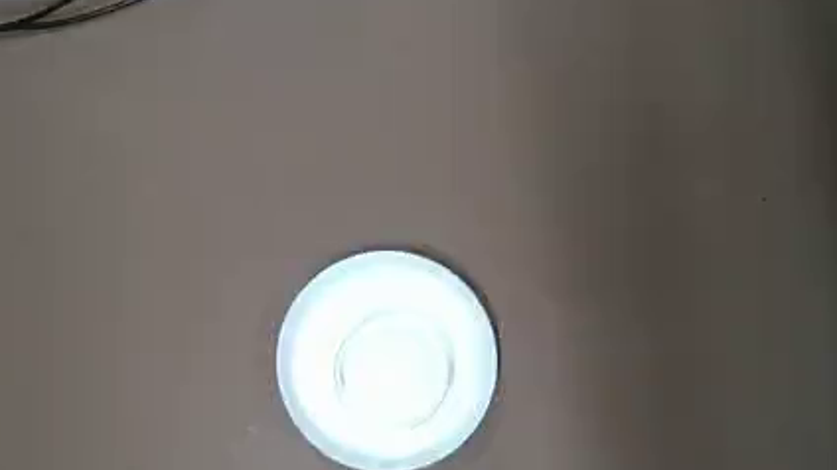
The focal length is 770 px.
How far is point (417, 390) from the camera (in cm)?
65.3
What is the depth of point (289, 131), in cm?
67.4
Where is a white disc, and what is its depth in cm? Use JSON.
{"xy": [385, 340], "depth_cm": 65.7}
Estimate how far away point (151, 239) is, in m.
0.69
